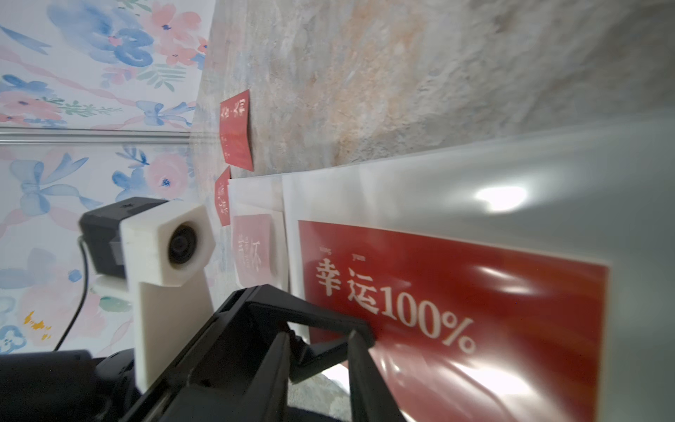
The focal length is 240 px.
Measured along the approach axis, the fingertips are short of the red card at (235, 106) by 301 mm.
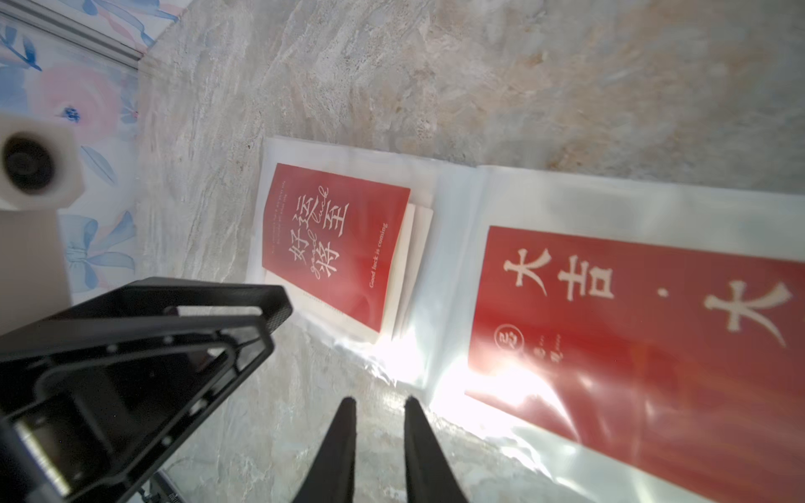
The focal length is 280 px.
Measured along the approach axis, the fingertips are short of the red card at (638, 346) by 36 mm.
